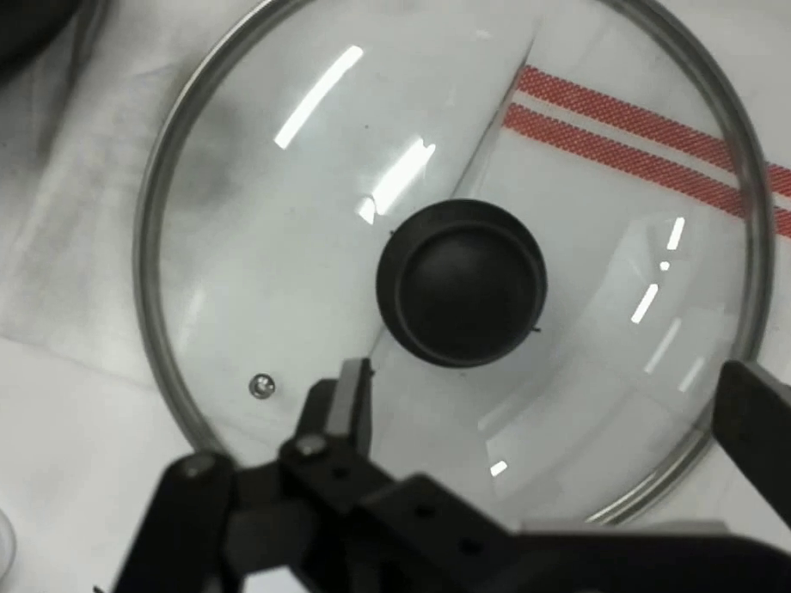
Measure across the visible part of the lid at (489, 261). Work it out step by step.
Physical size ≈ 25.3 cm
Edge pixels: (136, 261), (771, 261)
Apparent size = 771 - 136 = 635 px
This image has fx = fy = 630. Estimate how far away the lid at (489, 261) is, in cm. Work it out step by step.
Distance = focal length · physical size / apparent size = 630 · 25.3 / 635 = 25.1 cm
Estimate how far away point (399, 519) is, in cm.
9.0
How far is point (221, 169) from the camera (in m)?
0.246
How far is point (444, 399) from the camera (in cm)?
26.4
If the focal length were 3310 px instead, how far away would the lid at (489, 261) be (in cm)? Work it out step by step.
Distance = focal length · physical size / apparent size = 3310 · 25.3 / 635 = 131.9 cm
